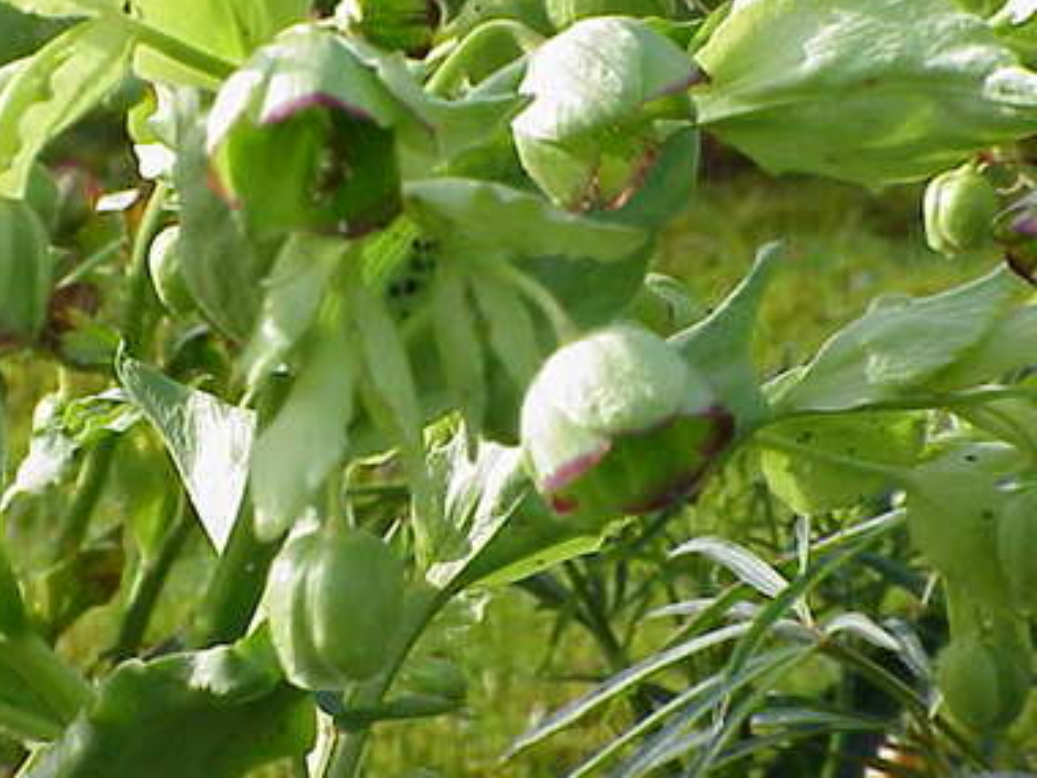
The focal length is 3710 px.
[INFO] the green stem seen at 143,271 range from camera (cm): 47.0
